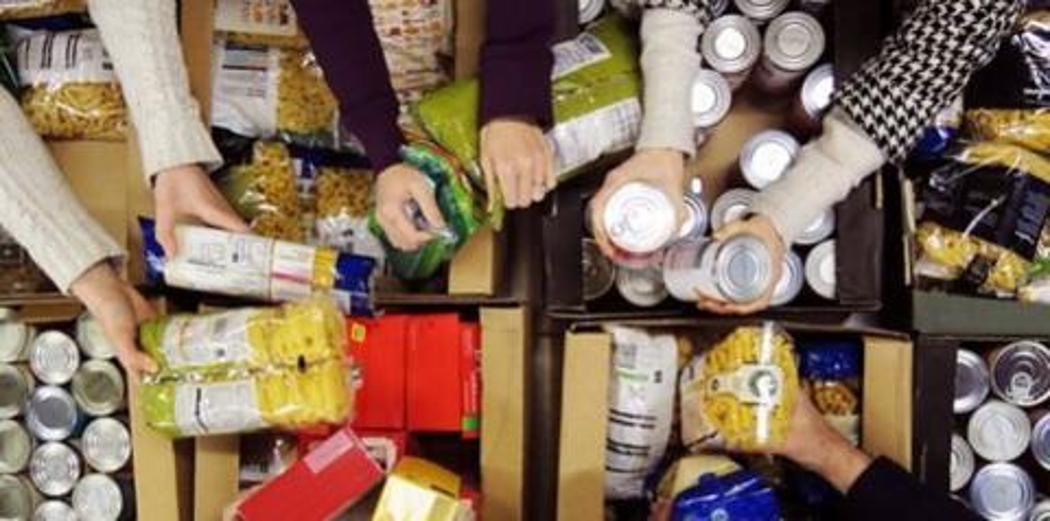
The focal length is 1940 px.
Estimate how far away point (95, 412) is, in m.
2.231
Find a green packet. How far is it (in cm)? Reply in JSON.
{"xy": [574, 95], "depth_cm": 210.5}
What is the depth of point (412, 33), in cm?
223.5
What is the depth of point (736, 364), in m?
2.055
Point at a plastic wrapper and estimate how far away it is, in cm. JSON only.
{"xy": [259, 268], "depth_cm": 212.8}
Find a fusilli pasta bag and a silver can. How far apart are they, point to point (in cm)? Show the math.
Fusilli pasta bag: at (740, 390), depth ~ 204.5 cm
Silver can: at (788, 51), depth ~ 217.4 cm
Difference across the image ~ 37.8 cm
Depth difference = 217.4 - 204.5 = 12.9 cm
Distance = sqrt(difference across the image**2 + depth difference**2) = sqrt(37.8**2 + 12.9**2) = 39.9 cm
